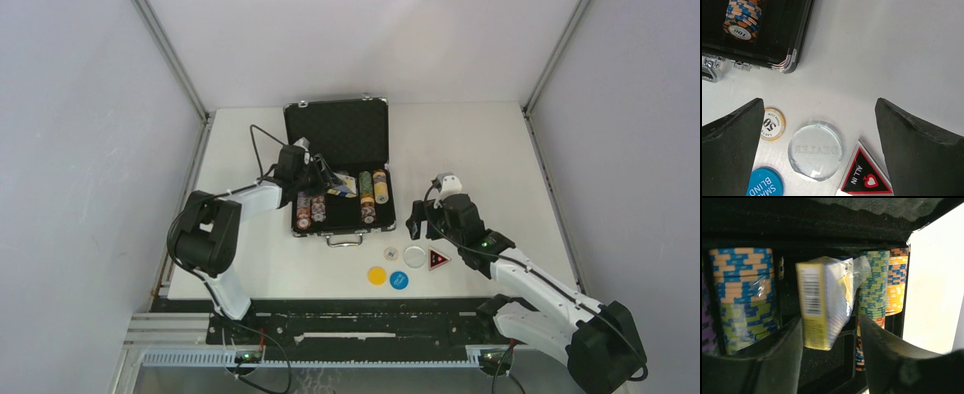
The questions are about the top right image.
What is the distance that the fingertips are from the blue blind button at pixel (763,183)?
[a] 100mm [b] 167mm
[b]
